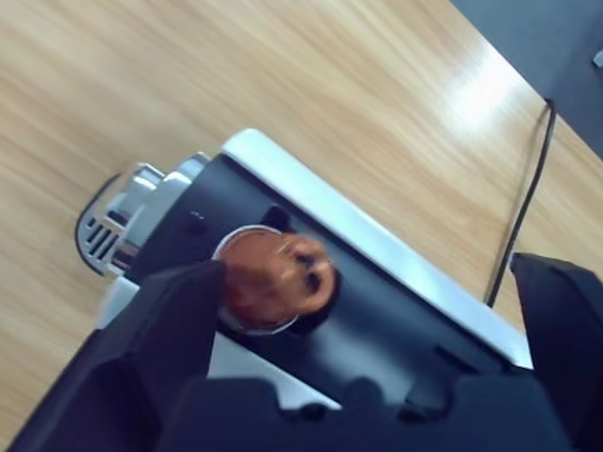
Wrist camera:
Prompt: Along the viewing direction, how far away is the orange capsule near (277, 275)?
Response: Depth: 12.9 centimetres.

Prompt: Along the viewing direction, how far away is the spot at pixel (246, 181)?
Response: Depth: 14.5 centimetres.

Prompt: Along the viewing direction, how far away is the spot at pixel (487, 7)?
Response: Depth: 138.0 centimetres.

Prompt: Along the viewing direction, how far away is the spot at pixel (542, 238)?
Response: Depth: 42.9 centimetres.

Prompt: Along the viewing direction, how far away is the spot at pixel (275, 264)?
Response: Depth: 13.0 centimetres.

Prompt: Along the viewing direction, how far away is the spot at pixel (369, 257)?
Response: Depth: 14.8 centimetres.

